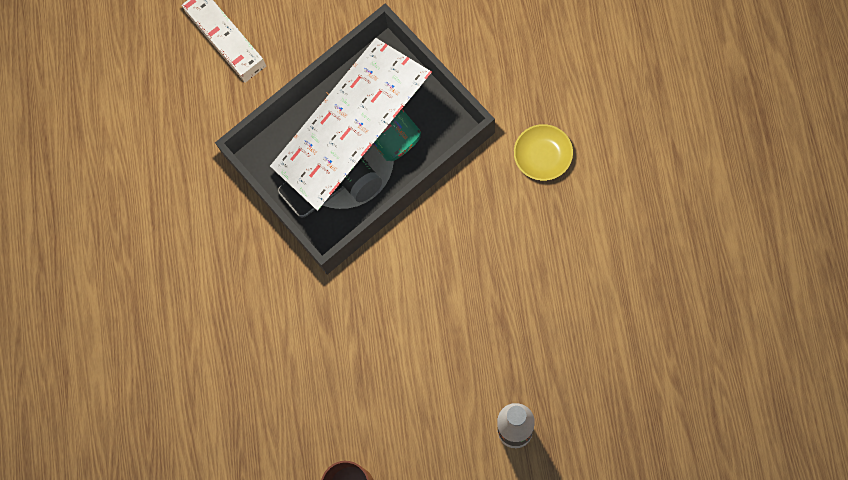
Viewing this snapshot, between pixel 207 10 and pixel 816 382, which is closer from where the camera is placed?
pixel 816 382

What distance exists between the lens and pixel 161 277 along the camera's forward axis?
2.26 m

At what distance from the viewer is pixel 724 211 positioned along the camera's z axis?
2.23m

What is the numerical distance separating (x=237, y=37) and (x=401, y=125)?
381mm

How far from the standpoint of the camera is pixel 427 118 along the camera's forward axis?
2303 millimetres

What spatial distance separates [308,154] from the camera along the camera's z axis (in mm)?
2188

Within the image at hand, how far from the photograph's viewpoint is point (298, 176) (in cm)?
217.2

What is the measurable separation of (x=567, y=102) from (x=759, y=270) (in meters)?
0.46

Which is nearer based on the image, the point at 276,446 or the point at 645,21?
the point at 276,446

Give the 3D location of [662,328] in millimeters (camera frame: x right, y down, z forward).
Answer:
(414, 154, 2184)

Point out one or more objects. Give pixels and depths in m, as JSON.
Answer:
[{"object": "bottle", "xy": [515, 425], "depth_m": 1.934}]

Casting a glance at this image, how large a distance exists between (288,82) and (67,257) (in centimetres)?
51.2

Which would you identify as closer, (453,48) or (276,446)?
(276,446)

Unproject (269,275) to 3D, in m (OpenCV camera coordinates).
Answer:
(-0.276, 0.064, 2.251)

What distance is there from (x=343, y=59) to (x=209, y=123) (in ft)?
0.90

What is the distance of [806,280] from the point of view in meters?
2.19

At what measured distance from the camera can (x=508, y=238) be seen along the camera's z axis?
224.1 centimetres

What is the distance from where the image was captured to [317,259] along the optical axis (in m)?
2.17
